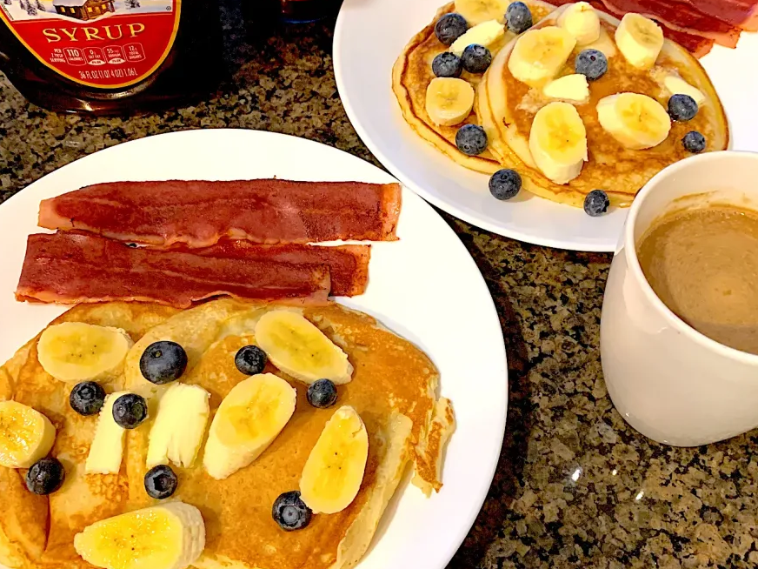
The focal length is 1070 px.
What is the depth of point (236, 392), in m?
0.469
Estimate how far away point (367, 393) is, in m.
0.488
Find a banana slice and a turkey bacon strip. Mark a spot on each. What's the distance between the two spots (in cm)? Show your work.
Banana slice: at (144, 541), depth ~ 43.8 cm
Turkey bacon strip: at (228, 210), depth ~ 53.9 cm
Gap across the image ~ 14.2 cm
Depth gap = 53.9 - 43.8 = 10.1 cm
Distance = sqrt(gap across the image**2 + depth gap**2) = sqrt(14.2**2 + 10.1**2) = 17.4 cm
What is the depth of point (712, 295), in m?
0.432
